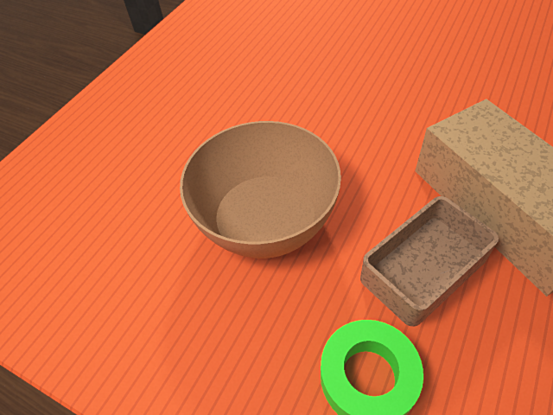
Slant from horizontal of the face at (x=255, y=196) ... 0 deg
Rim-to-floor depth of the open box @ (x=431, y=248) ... 23 millimeters
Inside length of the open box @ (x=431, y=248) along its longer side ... 78 millimeters
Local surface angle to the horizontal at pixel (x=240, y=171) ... 61 deg
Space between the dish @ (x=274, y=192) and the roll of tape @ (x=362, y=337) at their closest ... 60 millimeters
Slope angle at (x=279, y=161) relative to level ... 63 deg
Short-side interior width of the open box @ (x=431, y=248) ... 46 millimeters
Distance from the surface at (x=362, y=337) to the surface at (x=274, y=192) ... 141 millimeters
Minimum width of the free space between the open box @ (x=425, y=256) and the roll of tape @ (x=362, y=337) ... 15 millimeters
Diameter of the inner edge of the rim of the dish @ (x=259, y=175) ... 110 millimeters
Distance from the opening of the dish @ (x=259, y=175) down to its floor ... 45 millimeters
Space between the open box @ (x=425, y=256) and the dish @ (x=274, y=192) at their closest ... 34 millimeters
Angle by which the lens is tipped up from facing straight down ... 37 deg
